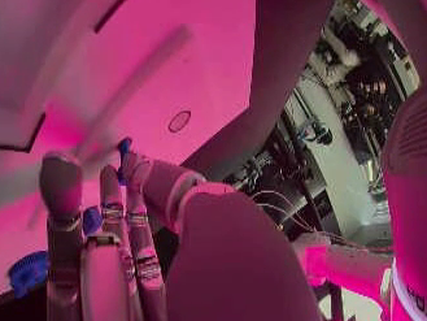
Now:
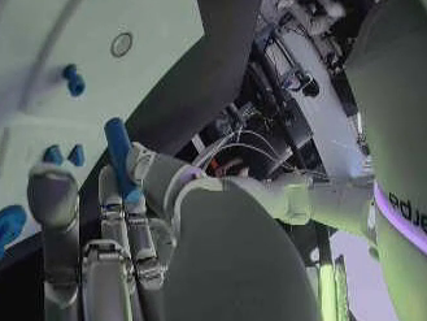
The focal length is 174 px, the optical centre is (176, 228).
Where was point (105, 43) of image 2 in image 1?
[165, 120]
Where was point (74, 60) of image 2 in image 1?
[131, 134]
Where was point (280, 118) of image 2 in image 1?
[300, 176]
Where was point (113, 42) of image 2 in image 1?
[172, 119]
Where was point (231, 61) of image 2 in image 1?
[262, 125]
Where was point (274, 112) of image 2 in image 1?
[293, 167]
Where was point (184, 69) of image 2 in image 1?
[223, 136]
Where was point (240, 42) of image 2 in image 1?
[274, 109]
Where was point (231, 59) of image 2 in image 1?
[263, 123]
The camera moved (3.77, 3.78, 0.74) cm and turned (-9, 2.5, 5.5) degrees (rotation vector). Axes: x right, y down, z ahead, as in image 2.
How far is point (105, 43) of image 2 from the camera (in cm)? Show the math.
In image 1: (165, 120)
Lens distortion: too large to triangulate
Estimated depth ≈ 10.8 cm
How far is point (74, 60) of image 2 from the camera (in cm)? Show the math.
In image 1: (131, 134)
Lens distortion: too large to triangulate
Estimated depth ≈ 9.9 cm
